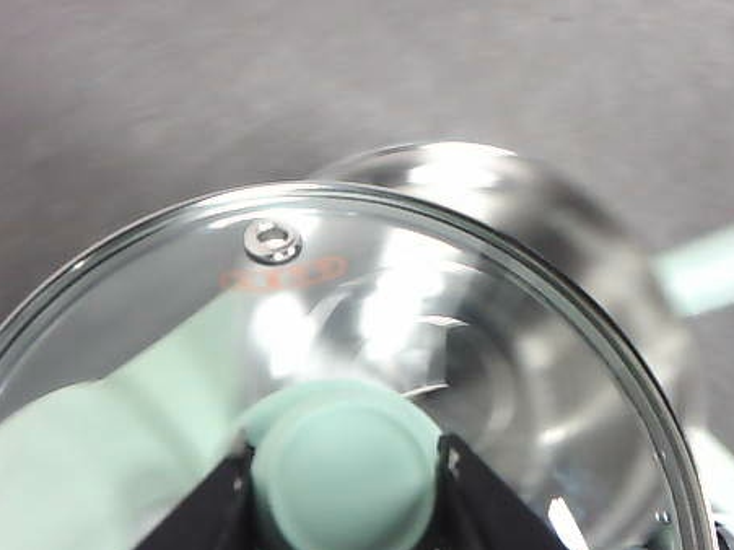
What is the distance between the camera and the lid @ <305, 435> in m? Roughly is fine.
~0.11 m.
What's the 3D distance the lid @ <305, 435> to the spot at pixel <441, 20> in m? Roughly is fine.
~0.43 m.
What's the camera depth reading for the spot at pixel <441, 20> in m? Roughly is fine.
~0.49 m.
